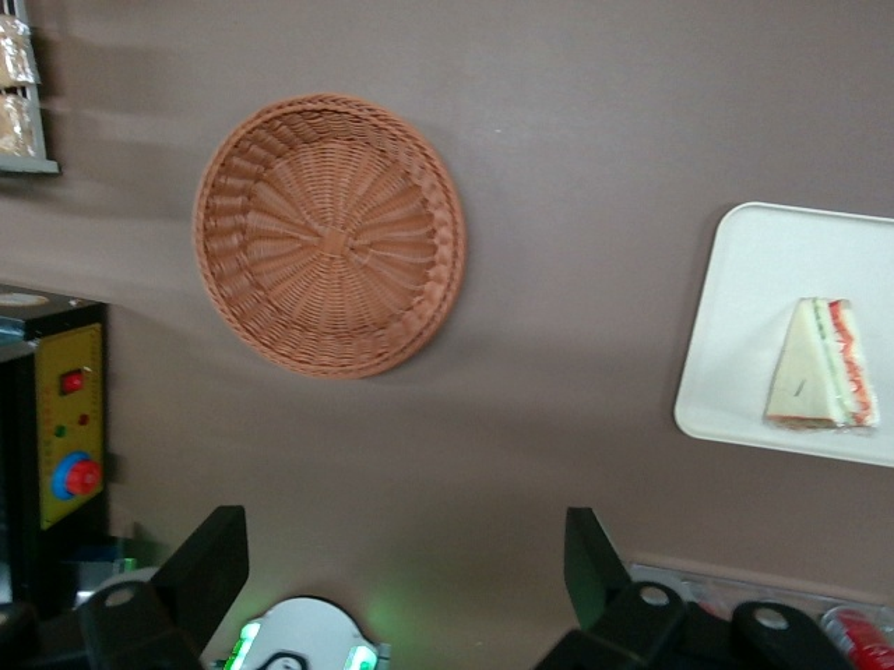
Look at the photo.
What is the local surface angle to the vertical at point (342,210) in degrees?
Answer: 87
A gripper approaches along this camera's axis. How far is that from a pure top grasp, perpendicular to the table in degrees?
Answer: 14
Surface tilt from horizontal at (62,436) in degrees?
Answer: 89
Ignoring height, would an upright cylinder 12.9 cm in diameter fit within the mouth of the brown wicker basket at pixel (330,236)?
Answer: Yep.
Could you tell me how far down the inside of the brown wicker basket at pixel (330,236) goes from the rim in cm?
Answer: 4.6
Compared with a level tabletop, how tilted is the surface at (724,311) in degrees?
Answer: 0
